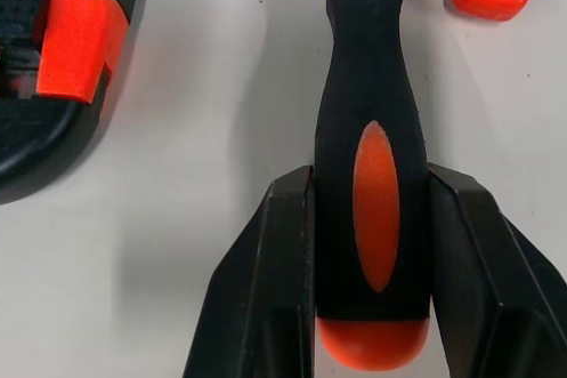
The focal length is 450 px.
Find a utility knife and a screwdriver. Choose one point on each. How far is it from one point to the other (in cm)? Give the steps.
Utility knife: pixel (46, 32), depth: about 9.5 cm
Screwdriver: pixel (367, 169), depth: about 9.4 cm
Offset in the image plane: about 7.5 cm
Depth offset = 9.5 - 9.4 = 0.1 cm
Total distance = sqrt(offset in the image plane^2 + depth offset^2) = sqrt(7.5^2 + 0.1^2) = 7.5 cm
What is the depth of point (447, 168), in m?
0.103
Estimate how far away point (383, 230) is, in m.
0.088
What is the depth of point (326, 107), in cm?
10.5
